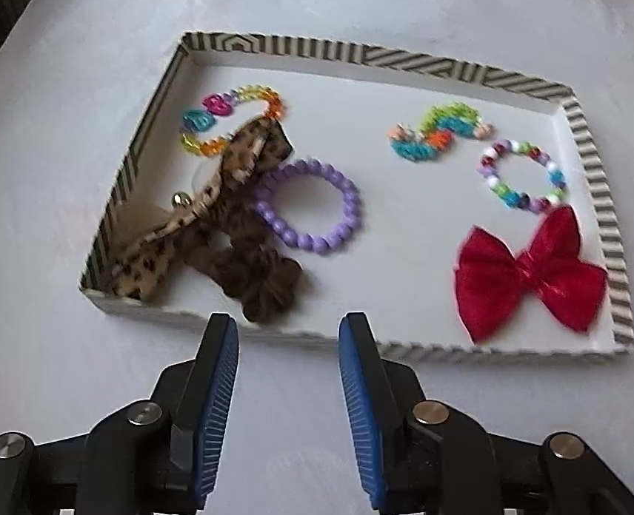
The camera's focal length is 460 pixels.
red bow position in the image: (529, 278)
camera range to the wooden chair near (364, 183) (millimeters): wooden chair not found
closest to lens, the leopard-print bow near (199, 217) or point (65, 42): leopard-print bow near (199, 217)
estimated depth of point (101, 205) (millimeters): 288
farther item, the striped-rim tray near (595, 187) vs point (338, 79): point (338, 79)
